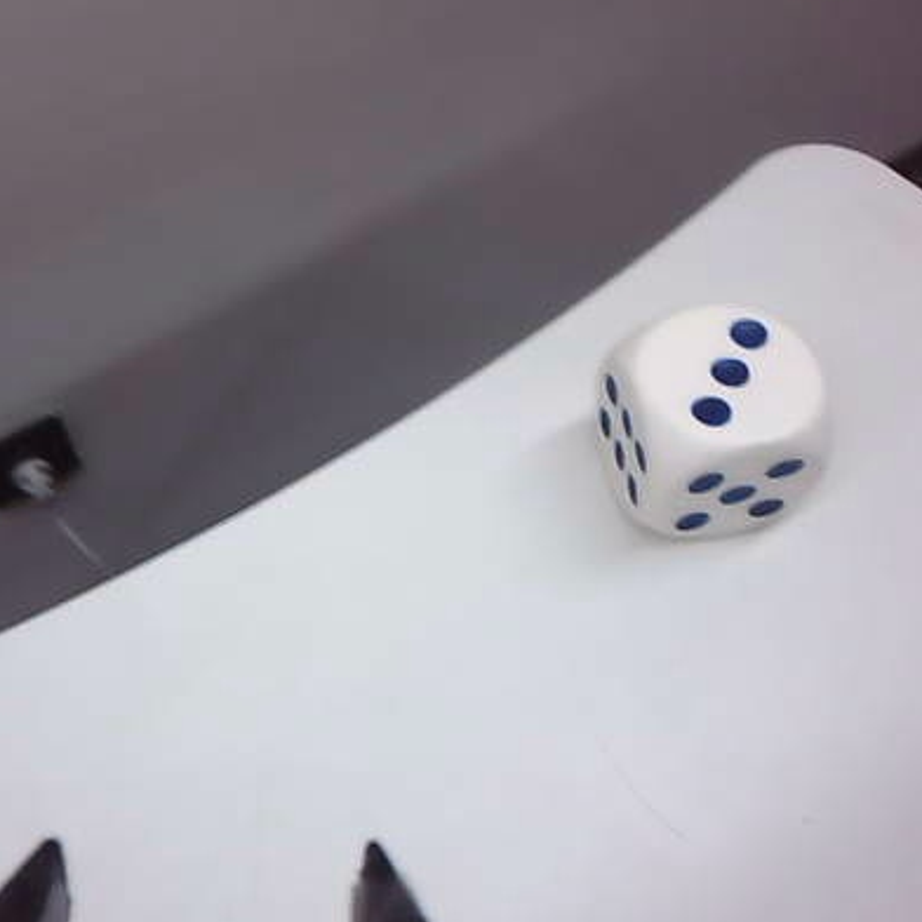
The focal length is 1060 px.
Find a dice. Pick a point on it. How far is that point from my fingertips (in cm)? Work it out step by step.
Where the fingertips would meet: pixel (209, 882), depth ≈ 9.5 cm
Dice: pixel (709, 426), depth ≈ 45.4 cm
Forward = object depth - fingertip depth = 45.4 - 9.5 = 35.9 cm
Right of the fingertips ≈ 17.7 cm
Down from the fingertips ≈ -5.0 cm
Total distance = √(forward² + right² + down²) = √(35.9² + 17.7² + (-5.0)²) = 40.3 cm
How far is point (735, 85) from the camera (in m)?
1.172
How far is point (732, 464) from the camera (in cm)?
45.4
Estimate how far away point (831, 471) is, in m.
0.533
